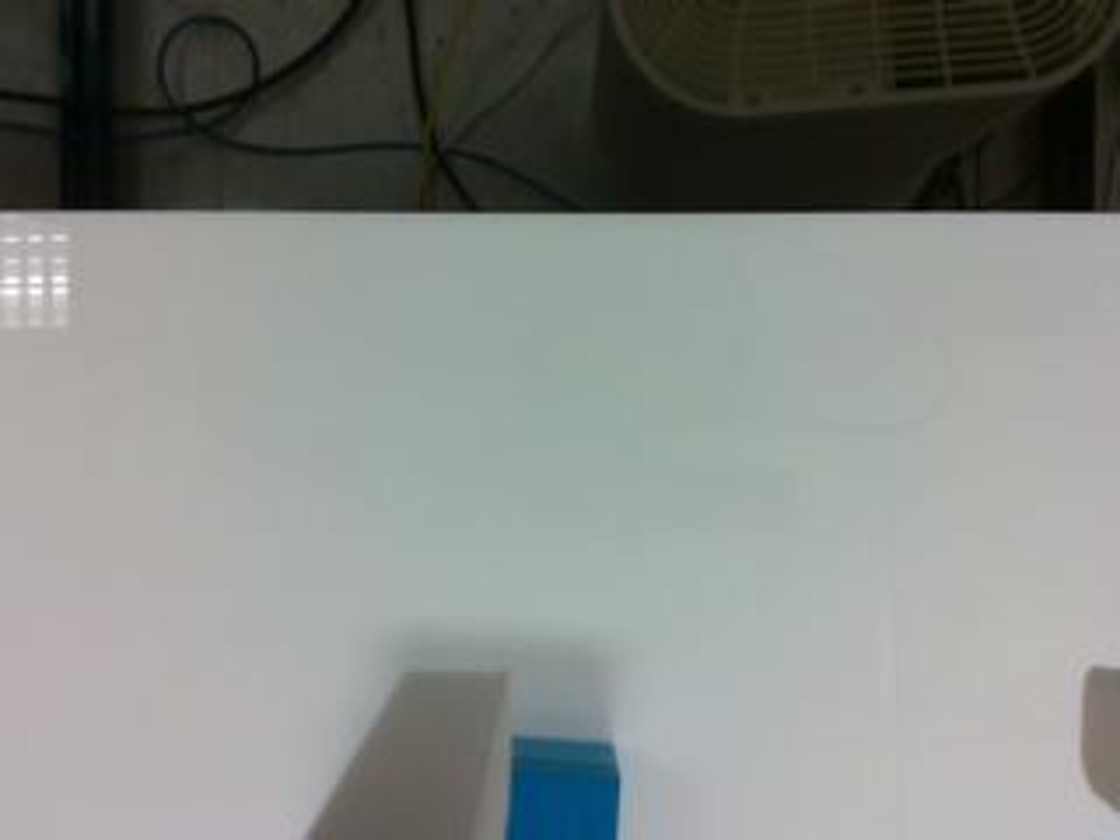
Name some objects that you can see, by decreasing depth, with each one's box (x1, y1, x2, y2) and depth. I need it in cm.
- black cable: [0, 0, 364, 119], 117.1 cm
- blue box: [508, 738, 620, 840], 28.1 cm

